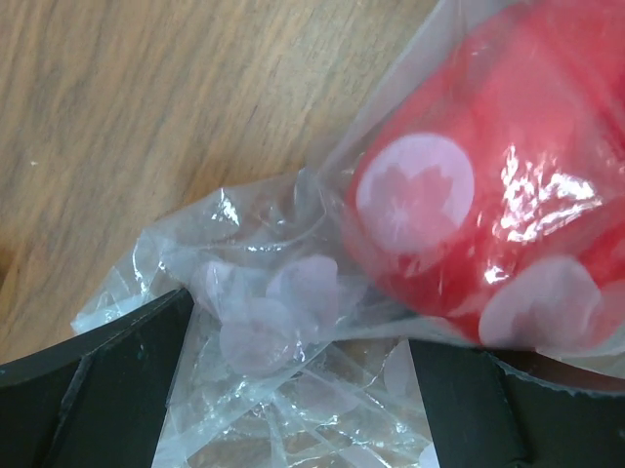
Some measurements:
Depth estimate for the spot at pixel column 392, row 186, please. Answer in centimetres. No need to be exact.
9 cm
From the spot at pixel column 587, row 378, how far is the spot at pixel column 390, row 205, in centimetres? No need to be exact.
5 cm
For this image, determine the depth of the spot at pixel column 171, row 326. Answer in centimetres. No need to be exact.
13 cm
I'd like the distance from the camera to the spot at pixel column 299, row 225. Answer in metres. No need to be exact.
0.13 m
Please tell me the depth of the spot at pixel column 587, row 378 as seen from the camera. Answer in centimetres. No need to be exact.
7 cm
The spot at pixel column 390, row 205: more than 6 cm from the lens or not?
yes
